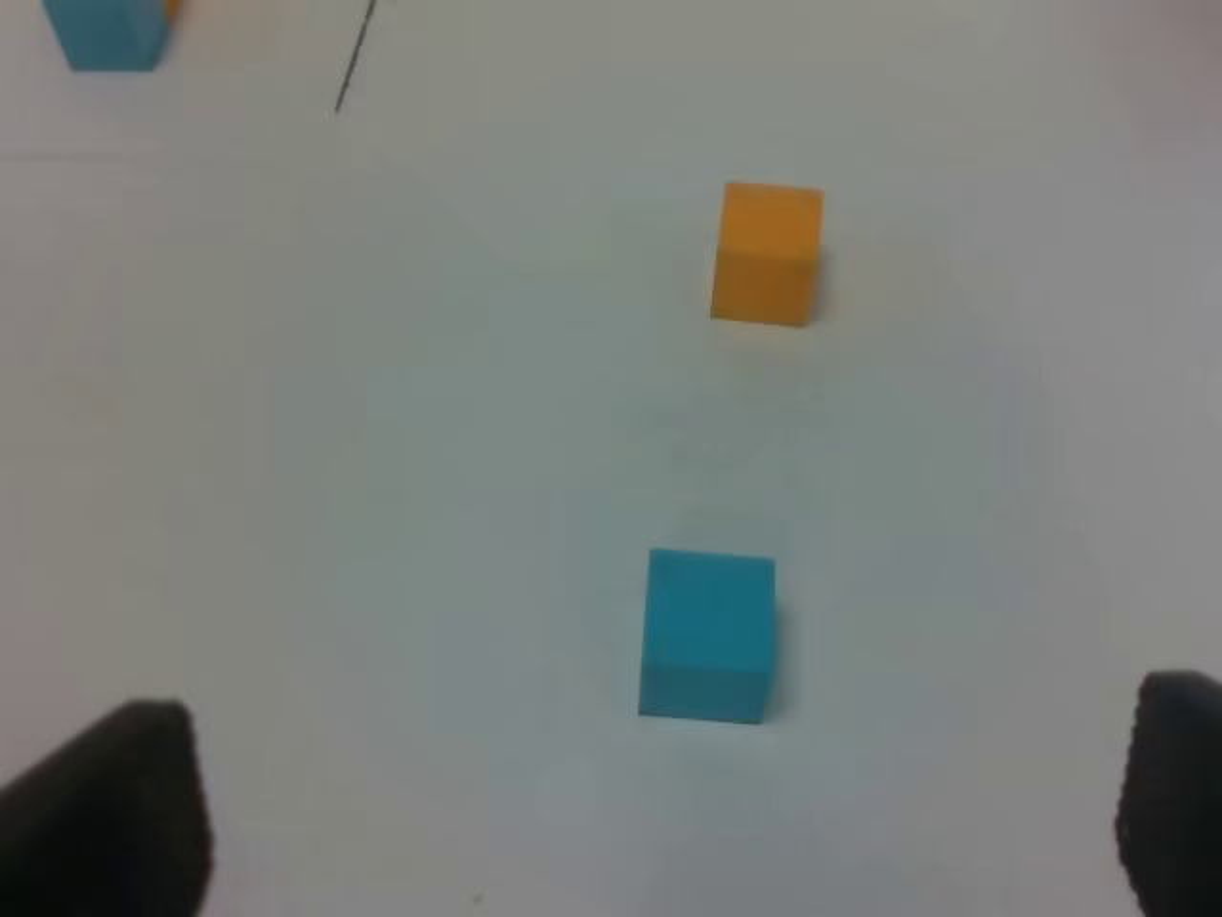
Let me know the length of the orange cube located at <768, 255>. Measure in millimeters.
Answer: Probably 56 millimeters.
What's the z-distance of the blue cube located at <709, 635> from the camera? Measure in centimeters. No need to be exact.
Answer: The depth is 36 centimeters.
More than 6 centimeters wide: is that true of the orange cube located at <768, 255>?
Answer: no
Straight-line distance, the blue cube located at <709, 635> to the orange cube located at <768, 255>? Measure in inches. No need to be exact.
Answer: Roughly 7 inches.
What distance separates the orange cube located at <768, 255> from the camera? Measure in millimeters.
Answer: I'd say 463 millimeters.
